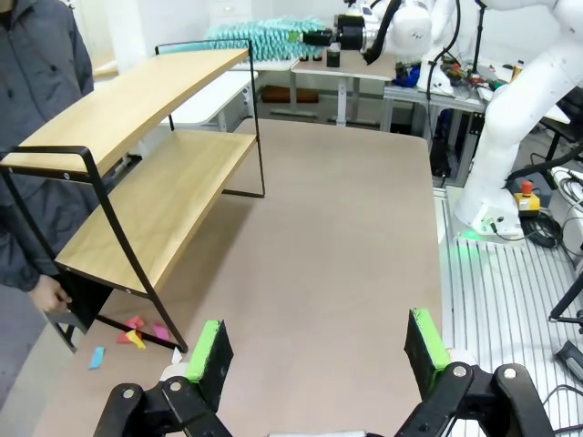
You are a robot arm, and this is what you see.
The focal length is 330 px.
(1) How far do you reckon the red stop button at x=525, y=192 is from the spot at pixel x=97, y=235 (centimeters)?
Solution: 108.6 centimeters.
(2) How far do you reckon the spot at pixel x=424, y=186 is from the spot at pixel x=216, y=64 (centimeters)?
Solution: 56.9 centimeters.
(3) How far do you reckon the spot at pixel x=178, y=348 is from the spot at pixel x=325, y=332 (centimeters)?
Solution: 23.6 centimeters.
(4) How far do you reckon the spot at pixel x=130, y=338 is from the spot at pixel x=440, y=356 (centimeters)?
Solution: 52.6 centimeters.
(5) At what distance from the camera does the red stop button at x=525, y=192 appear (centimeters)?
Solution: 83.5 centimeters.
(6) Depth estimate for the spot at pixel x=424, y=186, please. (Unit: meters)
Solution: 0.778 meters.
